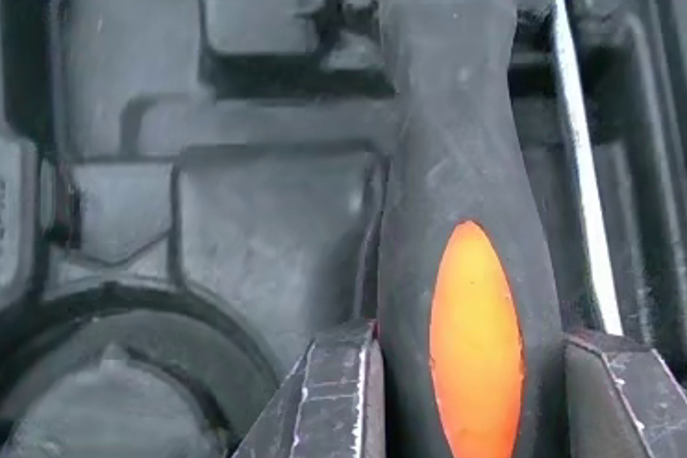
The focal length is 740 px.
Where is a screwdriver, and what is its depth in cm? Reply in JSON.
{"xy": [471, 334], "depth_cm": 8.5}
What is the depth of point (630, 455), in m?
0.067
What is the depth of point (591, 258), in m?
0.131
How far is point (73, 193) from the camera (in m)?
0.126
